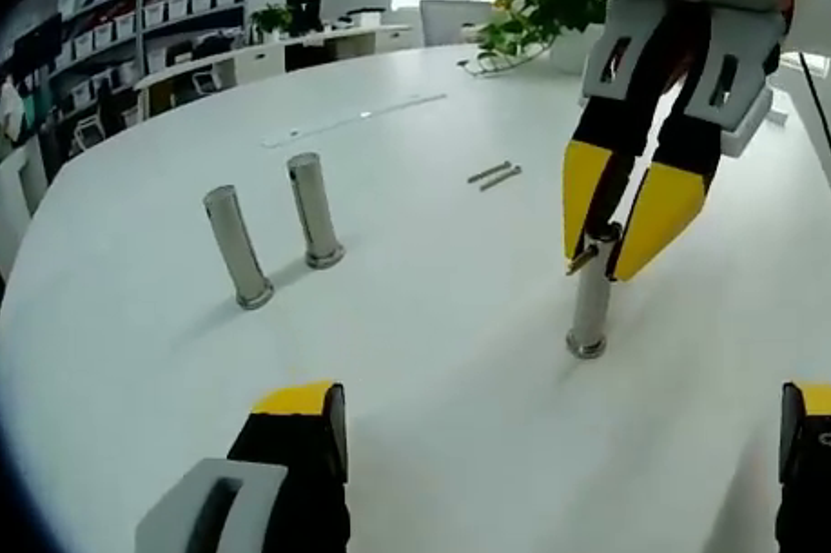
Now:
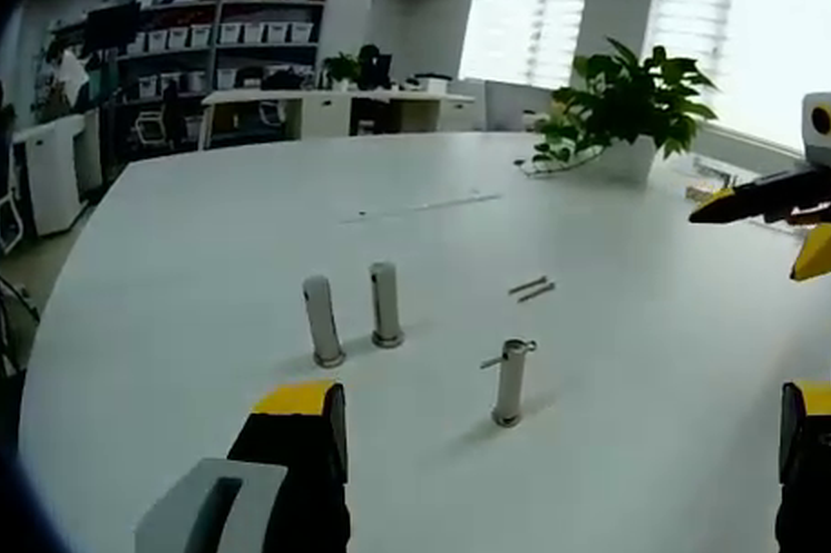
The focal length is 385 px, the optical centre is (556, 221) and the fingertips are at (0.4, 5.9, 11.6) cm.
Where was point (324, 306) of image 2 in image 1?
[235, 229]
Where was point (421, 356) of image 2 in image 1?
[367, 267]
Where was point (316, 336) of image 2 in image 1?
[232, 266]
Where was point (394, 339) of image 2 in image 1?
[331, 256]
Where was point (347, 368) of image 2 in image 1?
[277, 301]
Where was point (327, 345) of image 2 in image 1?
[249, 279]
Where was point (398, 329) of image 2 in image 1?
[334, 242]
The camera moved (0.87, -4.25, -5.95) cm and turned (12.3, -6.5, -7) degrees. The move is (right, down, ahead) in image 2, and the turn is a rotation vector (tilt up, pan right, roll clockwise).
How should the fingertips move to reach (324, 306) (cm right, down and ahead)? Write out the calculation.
Same point in image 1: (235, 229)
Lens distortion: too large to triangulate
Depth by eye ≈ 21.8 cm
Right of the camera ≈ -15.5 cm
Down from the camera ≈ 5.7 cm
Offset = (right, down, depth) - fingertips = (-15.5, 5.7, 21.8) - (0.4, 5.9, 11.6) = (-15.9, -0.2, 10.2) cm
If I closed now, would that point be between the fingertips? no
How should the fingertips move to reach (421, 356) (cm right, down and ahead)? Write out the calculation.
Same point in image 1: (367, 267)
Lens distortion: too large to triangulate
Depth by eye ≈ 26.7 cm
Right of the camera ≈ -10.2 cm
Down from the camera ≈ 10.3 cm
Offset = (right, down, depth) - fingertips = (-10.2, 10.3, 26.7) - (0.4, 5.9, 11.6) = (-10.6, 4.4, 15.1) cm
If I closed now, would that point be between the fingertips? no
